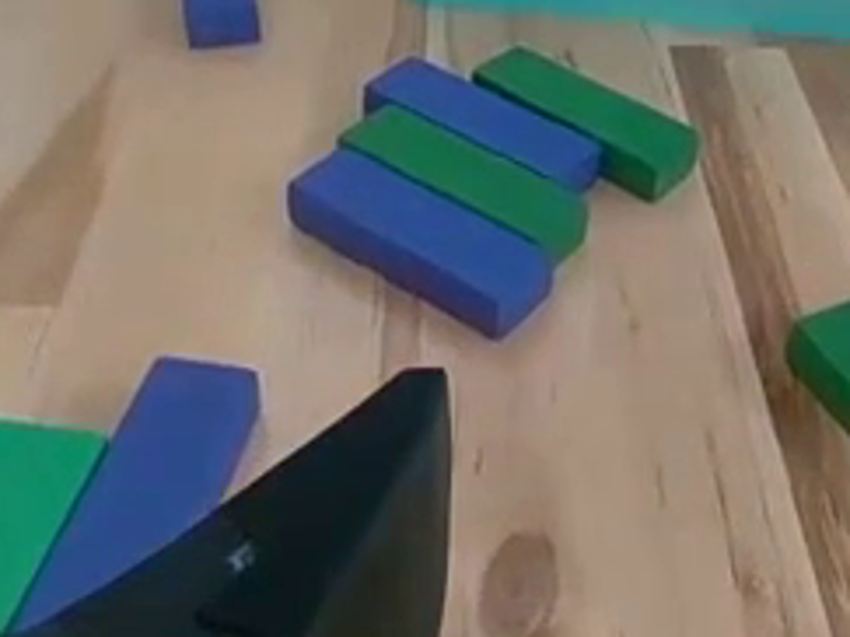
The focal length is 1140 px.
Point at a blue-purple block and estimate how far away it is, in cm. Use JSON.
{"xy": [421, 85], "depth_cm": 35.9}
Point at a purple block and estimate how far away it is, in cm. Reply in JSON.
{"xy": [155, 488], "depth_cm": 23.8}
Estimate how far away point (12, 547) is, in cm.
22.6
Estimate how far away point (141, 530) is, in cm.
23.1
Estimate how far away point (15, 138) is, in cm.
35.0
